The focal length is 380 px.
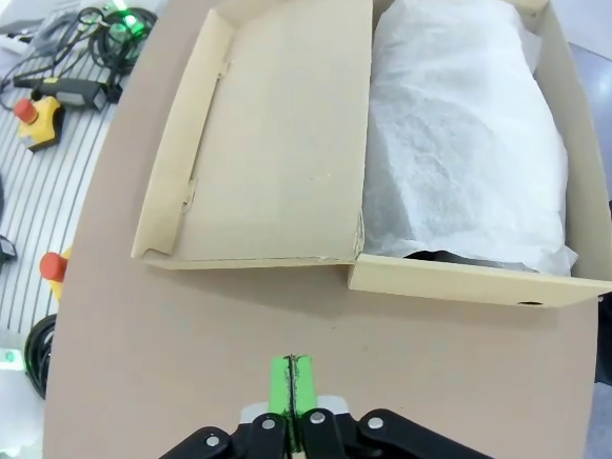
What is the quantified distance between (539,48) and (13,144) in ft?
3.029

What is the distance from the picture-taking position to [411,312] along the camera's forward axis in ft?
1.123

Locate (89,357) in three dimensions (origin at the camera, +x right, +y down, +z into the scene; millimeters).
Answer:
(-231, 135, 347)

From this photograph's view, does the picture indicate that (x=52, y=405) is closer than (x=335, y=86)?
No

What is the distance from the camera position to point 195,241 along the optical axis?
362mm

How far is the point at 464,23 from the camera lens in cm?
30.3

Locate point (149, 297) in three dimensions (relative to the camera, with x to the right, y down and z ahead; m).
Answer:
(-0.159, 0.068, 0.363)

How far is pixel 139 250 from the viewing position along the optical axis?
1.106ft

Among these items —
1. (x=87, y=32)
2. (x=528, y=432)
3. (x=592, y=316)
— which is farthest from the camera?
(x=87, y=32)

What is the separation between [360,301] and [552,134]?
233mm

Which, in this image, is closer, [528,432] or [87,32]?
[528,432]

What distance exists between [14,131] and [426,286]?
2.768 feet

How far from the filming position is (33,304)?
1.673 feet

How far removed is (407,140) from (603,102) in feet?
6.750

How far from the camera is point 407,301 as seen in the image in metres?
0.346

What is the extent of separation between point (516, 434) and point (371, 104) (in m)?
0.343

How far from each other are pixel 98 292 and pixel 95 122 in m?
0.390

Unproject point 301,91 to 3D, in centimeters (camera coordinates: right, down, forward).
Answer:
(-0.3, -12.3, 32.6)

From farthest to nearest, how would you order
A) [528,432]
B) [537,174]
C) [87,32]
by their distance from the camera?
[87,32], [528,432], [537,174]

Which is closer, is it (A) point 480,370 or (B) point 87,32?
(A) point 480,370

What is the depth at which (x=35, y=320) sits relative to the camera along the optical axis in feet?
1.642

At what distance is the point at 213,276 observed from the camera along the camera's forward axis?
0.364m

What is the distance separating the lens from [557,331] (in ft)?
1.063
